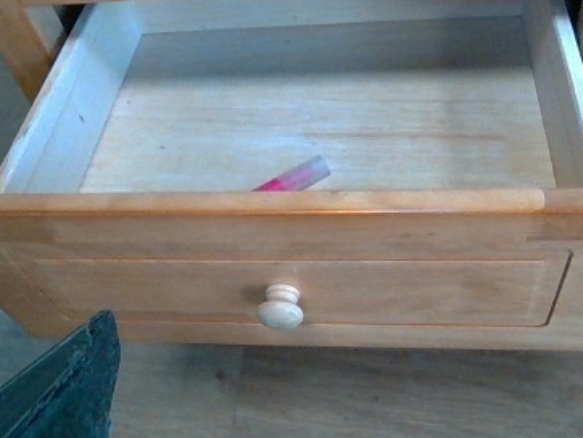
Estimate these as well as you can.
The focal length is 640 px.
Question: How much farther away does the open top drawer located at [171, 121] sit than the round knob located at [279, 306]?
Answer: 16.8 cm

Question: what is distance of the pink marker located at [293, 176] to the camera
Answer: 45.3 cm

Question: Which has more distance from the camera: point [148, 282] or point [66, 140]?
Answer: Point [66, 140]

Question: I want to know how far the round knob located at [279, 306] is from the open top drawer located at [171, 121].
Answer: 22.7 cm

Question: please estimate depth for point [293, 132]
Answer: 48.2 cm

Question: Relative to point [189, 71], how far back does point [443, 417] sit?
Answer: 8.9 cm

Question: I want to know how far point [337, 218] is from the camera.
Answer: 29.8 cm

